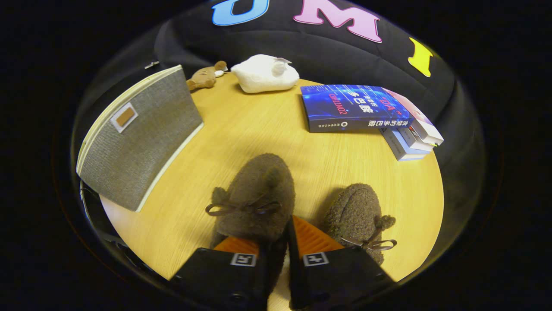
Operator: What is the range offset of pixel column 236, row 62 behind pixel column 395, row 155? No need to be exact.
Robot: 26 centimetres
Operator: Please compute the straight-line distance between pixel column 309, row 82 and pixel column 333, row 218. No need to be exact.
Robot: 53 centimetres
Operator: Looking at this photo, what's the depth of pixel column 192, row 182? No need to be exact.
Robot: 20 centimetres
